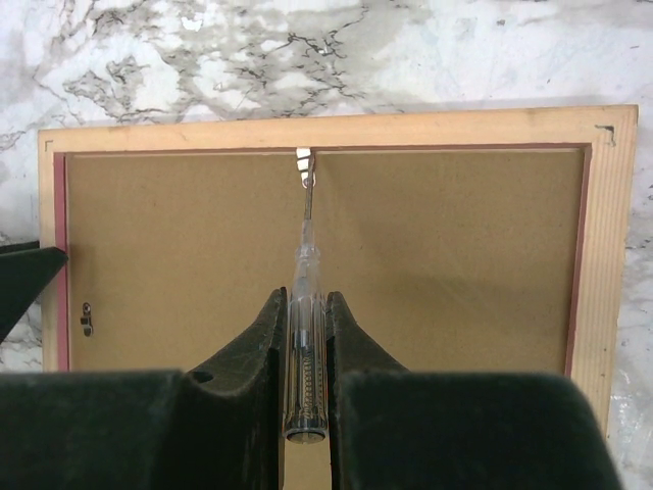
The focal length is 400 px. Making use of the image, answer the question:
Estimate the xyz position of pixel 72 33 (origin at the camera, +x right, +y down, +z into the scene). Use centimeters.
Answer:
(-17.8, -14.9, 27.4)

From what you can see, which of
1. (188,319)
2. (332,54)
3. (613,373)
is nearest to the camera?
(613,373)

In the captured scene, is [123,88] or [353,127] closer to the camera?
[353,127]

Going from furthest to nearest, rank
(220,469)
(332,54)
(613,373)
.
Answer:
(332,54)
(613,373)
(220,469)

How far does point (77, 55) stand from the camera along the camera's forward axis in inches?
10.80

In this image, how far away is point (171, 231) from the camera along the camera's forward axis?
245 mm

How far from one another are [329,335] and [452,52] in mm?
163

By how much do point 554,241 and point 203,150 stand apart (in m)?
0.187

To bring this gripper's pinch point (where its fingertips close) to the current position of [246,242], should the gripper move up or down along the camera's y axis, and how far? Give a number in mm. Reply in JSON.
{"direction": "up", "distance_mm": 23}

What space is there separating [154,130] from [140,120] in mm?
38

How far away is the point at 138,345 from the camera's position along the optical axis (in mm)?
261

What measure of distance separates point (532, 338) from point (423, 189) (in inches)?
3.38

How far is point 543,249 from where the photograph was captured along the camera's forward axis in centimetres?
18.0

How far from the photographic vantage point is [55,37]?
28.0cm

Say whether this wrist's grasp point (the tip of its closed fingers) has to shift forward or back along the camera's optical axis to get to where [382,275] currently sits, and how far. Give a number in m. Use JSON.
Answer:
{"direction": "forward", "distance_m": 0.056}

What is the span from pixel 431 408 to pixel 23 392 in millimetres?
34

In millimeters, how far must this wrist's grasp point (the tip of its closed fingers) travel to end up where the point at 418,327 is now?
75

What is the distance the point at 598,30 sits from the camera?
0.574ft

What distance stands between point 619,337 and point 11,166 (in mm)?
409

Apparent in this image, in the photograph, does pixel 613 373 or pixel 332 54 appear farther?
pixel 332 54

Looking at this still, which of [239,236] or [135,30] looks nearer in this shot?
[239,236]

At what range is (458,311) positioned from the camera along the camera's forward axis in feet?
0.635

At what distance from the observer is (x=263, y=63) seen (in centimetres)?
22.9

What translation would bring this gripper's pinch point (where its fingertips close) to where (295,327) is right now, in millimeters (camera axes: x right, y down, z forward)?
(-4, 4, -29)

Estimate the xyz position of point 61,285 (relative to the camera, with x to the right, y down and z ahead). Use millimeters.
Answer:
(-184, 26, 272)

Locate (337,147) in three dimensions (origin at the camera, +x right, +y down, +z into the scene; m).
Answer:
(0.004, -0.050, 0.199)

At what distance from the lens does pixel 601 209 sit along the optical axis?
0.163m
